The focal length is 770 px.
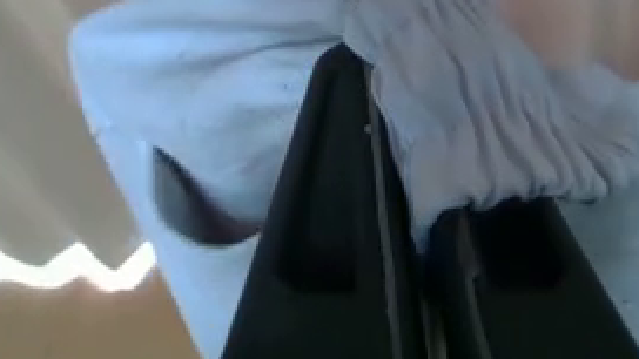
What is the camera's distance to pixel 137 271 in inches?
56.60

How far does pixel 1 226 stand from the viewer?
134.7 cm

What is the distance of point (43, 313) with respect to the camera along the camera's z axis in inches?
56.80

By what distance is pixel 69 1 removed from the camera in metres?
0.881

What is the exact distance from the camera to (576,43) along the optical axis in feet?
3.146

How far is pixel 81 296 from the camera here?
4.732 feet

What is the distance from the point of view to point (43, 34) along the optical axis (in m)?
0.947

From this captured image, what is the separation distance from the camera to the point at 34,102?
1.063 metres

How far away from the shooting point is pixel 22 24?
3.092ft
